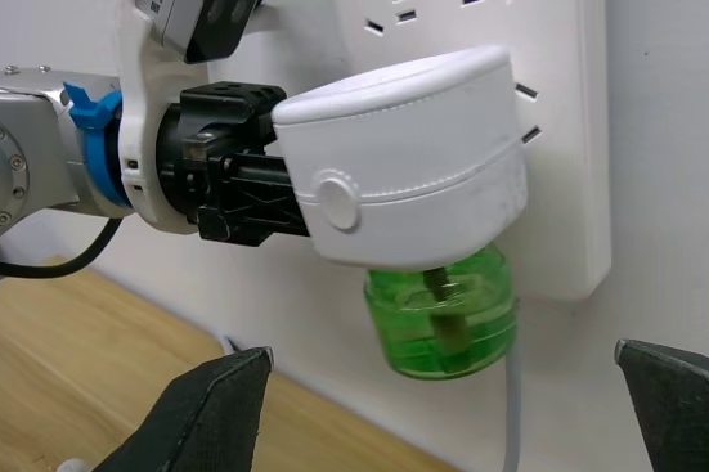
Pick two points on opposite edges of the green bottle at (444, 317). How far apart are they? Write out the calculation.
Physical span ≈ 4.5 cm
Edges: (377, 332), (514, 302)
Apparent span = √((514 − 377)² + (332 − 302)²) = 140 px
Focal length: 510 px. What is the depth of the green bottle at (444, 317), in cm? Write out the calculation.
Distance = focal length × physical span ÷ apparent span = 510 × 4.5 ÷ 140 = 16.4 cm
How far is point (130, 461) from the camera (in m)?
0.063
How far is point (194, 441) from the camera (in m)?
0.068
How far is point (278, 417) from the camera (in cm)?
39.5
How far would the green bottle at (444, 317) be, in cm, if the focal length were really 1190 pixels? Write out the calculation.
Distance = focal length × physical span ÷ apparent span = 1190 × 4.5 ÷ 140 = 38.2 cm
